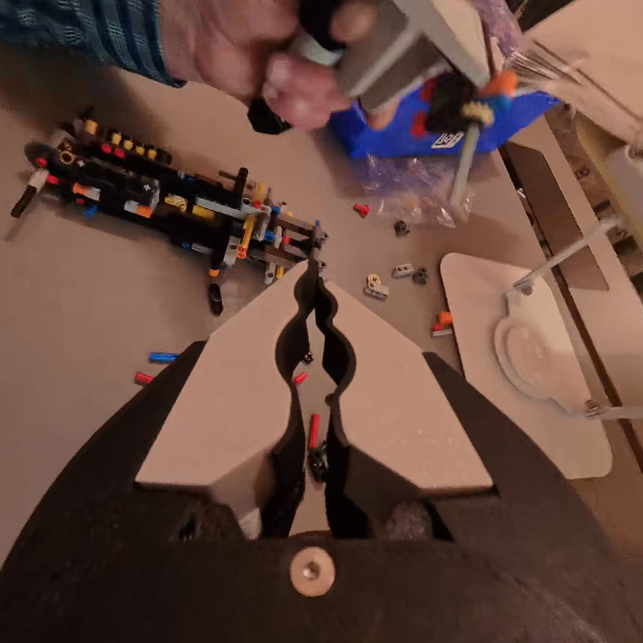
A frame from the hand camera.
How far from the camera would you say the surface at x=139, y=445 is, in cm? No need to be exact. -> Around 7 centimeters.
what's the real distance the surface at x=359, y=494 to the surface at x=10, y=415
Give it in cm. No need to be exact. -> Around 21 centimeters.
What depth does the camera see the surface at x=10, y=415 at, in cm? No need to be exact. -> Around 20 centimeters.
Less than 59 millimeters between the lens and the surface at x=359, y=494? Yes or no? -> No.
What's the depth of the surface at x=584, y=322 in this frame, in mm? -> Around 462 millimeters.
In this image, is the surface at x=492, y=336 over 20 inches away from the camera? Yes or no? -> No.
